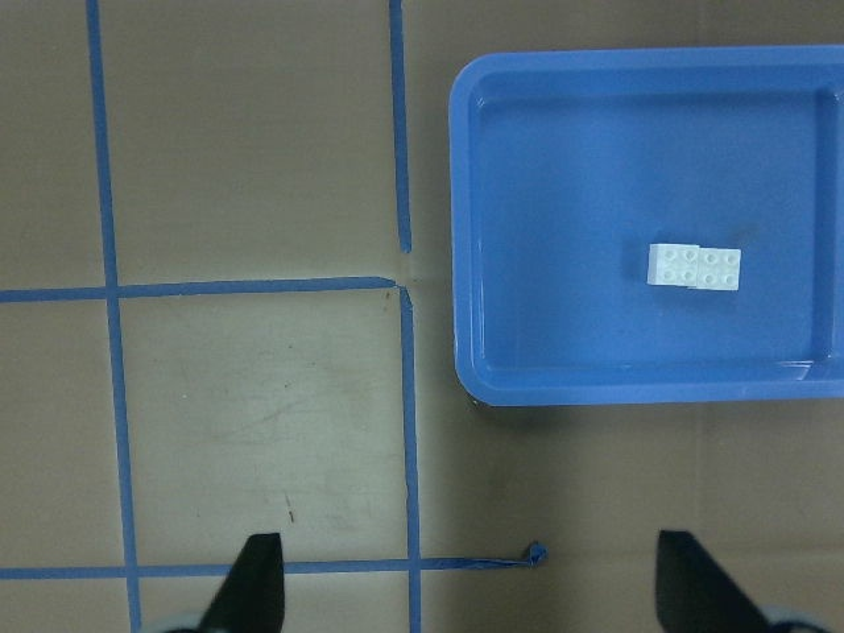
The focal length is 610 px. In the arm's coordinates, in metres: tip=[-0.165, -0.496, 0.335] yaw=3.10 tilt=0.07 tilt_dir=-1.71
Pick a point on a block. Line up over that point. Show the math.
Block: pixel (673, 263)
Where the gripper would land: (441, 370)
Gap right in the image ≈ 0.182 m
Gap up in the image ≈ 0.084 m
Image right, in the arm's axes = (cos(yaw), sin(yaw)) = (cos(3.10), sin(3.10)) = (-0.999, 0.042)
Image up, in the arm's axes = (-sin(yaw), cos(yaw)) = (-0.042, -0.999)
Move = gap right * image right + gap up * image up = 0.182 * (-0.999, 0.042) + 0.084 * (-0.042, -0.999) = (-0.185, -0.076) m
Target = tip + move = (-0.165, -0.496) + (-0.185, -0.076) = (-0.350, -0.572) m
Distance to move = sqrt((-0.185)^2 + (-0.076)^2) = 0.200 m
Lined up to begin with (within 0.02 m)? 0.200 >= 0.02, so no
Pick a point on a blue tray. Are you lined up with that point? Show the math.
Blue tray: pixel (594, 157)
Where the gripper would land: (441, 370)
Gap right in the image ≈ 0.126 m
Gap up in the image ≈ 0.170 m
Image right, in the arm's axes = (cos(yaw), sin(yaw)) = (cos(3.10), sin(3.10)) = (-0.999, 0.042)
Image up, in the arm's axes = (-sin(yaw), cos(yaw)) = (-0.042, -0.999)
Move = gap right * image right + gap up * image up = 0.126 * (-0.999, 0.042) + 0.170 * (-0.042, -0.999) = (-0.133, -0.165) m
Target = tip + move = (-0.165, -0.496) + (-0.133, -0.165) = (-0.298, -0.661) m
Distance to move = sqrt((-0.133)^2 + (-0.165)^2) = 0.212 m
Lined up (within 0.02 m)? 0.212 >= 0.02, so no
